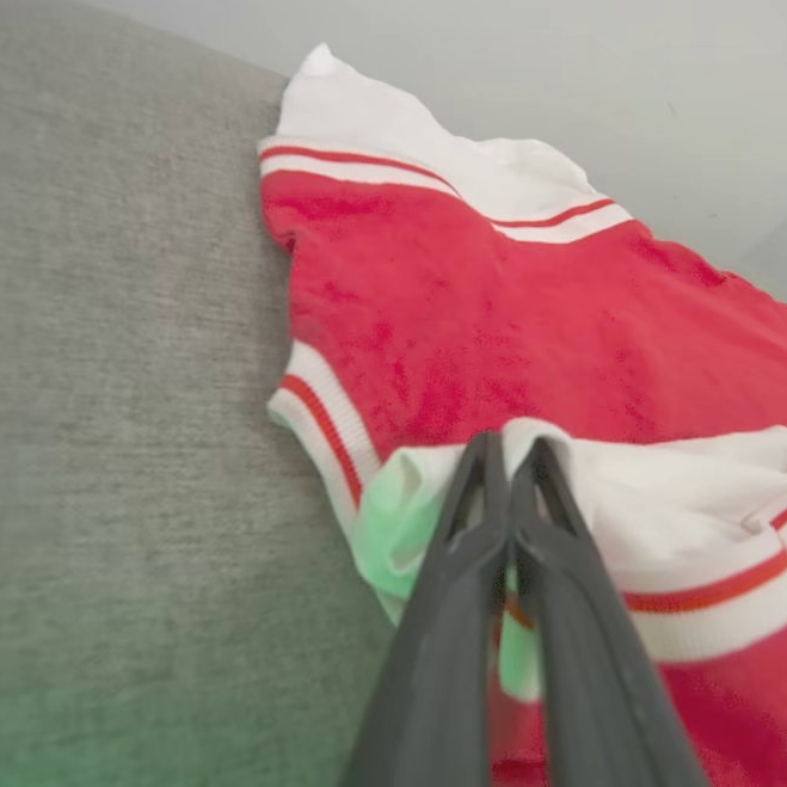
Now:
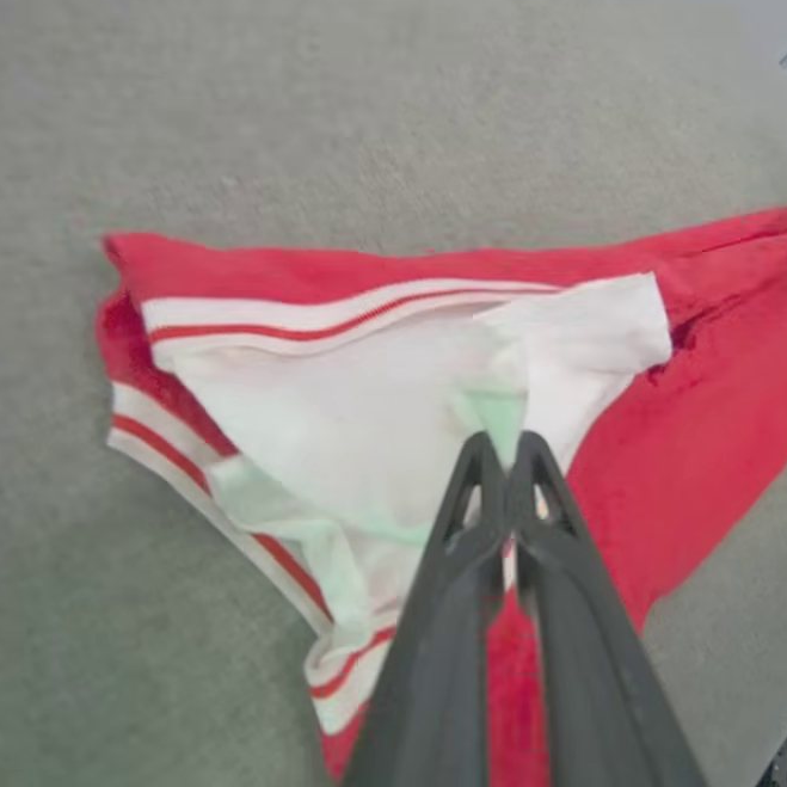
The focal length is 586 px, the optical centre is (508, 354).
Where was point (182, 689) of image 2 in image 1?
out of view
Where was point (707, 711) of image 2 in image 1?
out of view
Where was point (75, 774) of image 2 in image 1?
out of view
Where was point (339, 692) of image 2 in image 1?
out of view
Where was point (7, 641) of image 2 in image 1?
out of view
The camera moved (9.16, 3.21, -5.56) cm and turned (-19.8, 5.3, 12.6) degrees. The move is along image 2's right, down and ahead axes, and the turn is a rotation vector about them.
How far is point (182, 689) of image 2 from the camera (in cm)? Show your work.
Match in image 1: out of view, so can't triangulate
Estimated depth ≈ 15.0 cm
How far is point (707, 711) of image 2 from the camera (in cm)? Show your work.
Match in image 1: out of view, so can't triangulate
Estimated depth ≈ 24.3 cm
